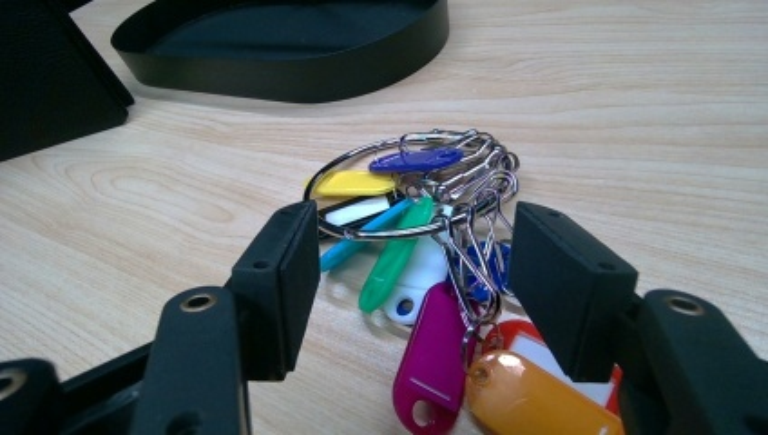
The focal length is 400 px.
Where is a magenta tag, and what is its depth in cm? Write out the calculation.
Position in the image: (428, 390)
Edge pixels: (403, 357), (460, 357)
Apparent size = 460 − 403 = 57 px
Real size ≈ 1.7 cm
Distance from the camera = focal length × real size / apparent size = 400 × 1.7 / 57 = 11.9 cm
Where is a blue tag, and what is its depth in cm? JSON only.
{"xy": [424, 160], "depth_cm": 17.2}
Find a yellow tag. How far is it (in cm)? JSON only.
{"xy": [343, 183], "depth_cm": 18.2}
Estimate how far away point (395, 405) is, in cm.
11.1
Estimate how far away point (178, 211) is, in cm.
20.5
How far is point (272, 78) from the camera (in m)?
0.245
